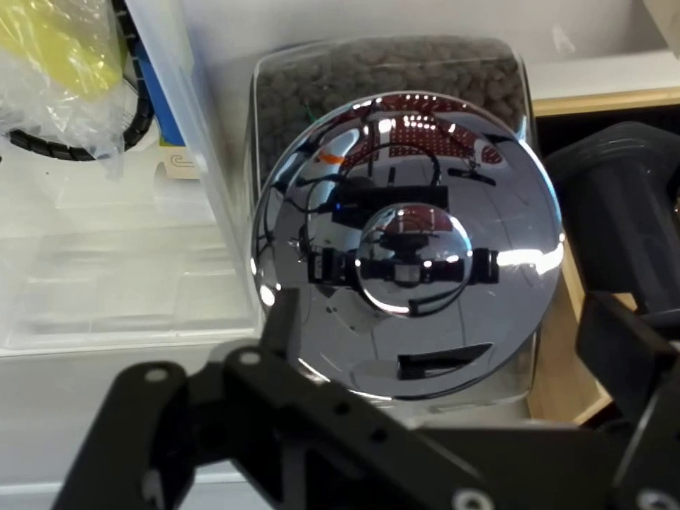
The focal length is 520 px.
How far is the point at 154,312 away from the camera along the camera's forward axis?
41.4 cm

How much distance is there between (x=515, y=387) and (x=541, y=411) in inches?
3.28

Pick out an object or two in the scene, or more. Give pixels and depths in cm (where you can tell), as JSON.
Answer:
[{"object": "wooden rack", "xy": [560, 368], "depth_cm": 28.5}, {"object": "shiny lid", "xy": [410, 247], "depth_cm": 20.4}, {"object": "coffee jar", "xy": [380, 65], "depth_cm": 23.9}, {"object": "clear bin", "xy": [118, 291]}]

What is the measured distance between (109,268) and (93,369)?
0.271ft

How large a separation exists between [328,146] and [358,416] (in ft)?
0.459

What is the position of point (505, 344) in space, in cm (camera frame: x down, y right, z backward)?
(3.8, 6.9, -21.8)

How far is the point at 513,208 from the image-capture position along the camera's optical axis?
0.681 feet

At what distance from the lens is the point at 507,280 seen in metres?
0.210

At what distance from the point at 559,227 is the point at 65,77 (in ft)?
0.795

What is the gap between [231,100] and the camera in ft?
1.101

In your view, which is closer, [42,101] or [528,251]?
[528,251]

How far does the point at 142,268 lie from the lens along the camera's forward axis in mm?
434

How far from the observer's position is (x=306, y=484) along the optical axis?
100 millimetres

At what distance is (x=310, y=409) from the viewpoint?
0.090m

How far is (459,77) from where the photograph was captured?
9.19 inches

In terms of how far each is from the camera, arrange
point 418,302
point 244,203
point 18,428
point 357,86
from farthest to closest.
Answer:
point 18,428 > point 244,203 > point 357,86 > point 418,302

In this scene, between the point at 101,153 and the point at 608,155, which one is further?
the point at 608,155

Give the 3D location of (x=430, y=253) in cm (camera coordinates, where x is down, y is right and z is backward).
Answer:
(0.0, 3.5, -20.3)
